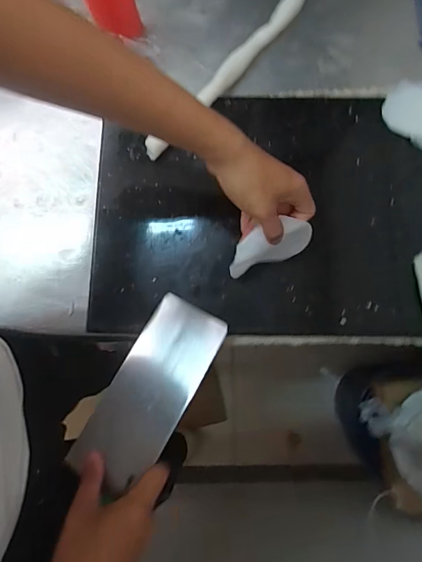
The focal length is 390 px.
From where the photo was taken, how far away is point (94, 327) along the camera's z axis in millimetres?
496

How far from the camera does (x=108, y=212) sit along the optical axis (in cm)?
49.5

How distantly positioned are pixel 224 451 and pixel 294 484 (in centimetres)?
37.2

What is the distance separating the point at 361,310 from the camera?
47.9 cm

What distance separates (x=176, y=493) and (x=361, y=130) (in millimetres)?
1057

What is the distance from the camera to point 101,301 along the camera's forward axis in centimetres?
49.6

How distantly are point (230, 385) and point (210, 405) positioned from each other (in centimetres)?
9.3

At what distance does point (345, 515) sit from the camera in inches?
40.49

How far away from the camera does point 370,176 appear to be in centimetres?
48.2

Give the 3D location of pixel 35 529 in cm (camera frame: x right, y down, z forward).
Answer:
(-18.4, 25.5, 46.6)

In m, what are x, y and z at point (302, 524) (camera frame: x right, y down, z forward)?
(0.215, 0.553, 1.008)

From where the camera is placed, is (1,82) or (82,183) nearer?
(1,82)

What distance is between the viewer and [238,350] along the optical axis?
1450 mm

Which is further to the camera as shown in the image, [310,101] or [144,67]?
[310,101]

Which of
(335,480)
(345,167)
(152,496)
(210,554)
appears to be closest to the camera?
(152,496)

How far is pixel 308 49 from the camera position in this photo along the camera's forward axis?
20.85 inches

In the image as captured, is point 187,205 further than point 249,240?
Yes

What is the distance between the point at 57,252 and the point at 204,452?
1.199 m

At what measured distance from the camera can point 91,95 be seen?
0.274 metres

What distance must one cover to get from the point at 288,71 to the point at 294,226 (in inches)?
11.32

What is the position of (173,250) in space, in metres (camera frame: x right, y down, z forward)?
(-0.047, -0.043, 0.496)

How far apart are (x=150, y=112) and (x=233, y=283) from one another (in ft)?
0.819

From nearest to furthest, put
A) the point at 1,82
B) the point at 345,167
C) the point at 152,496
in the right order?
the point at 1,82 → the point at 152,496 → the point at 345,167
